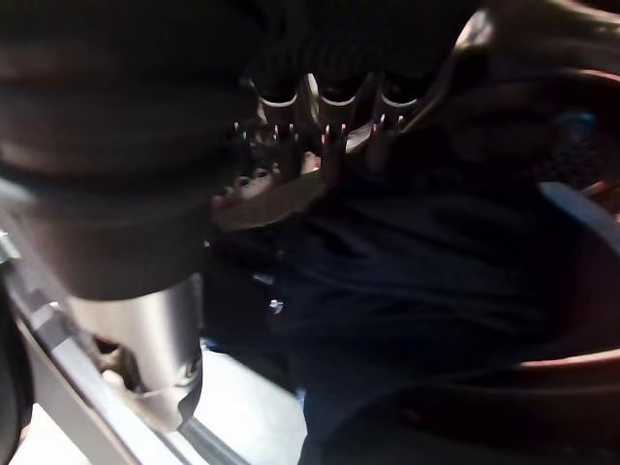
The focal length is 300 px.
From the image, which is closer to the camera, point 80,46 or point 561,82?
point 80,46

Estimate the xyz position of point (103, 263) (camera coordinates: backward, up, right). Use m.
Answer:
(-0.064, -0.003, -0.040)

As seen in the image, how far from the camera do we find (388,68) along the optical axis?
0.073 metres

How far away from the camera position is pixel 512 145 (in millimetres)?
154

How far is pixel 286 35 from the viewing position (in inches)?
2.33

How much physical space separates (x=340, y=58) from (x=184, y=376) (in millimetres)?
91

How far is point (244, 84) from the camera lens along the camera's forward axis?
5.9 cm

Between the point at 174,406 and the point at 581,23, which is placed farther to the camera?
the point at 581,23

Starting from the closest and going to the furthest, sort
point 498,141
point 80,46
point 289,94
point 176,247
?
point 80,46
point 176,247
point 289,94
point 498,141

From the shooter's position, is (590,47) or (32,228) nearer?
(32,228)

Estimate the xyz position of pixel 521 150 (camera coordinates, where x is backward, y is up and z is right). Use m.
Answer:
(-0.154, 0.049, 0.114)

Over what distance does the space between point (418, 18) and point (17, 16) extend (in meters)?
0.066

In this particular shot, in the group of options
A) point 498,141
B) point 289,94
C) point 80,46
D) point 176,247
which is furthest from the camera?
point 498,141

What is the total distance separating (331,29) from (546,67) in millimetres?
136

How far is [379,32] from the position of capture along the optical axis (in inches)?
2.48

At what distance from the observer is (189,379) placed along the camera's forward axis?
0.090 meters

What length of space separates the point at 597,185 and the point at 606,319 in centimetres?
6.1

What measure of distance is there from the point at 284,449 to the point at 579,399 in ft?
0.465

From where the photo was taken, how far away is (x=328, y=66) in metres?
0.070

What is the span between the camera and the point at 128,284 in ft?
0.225

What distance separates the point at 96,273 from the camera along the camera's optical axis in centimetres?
6.5

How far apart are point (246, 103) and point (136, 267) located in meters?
0.042

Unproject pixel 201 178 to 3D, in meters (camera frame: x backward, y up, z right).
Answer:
(-0.062, 0.014, -0.019)
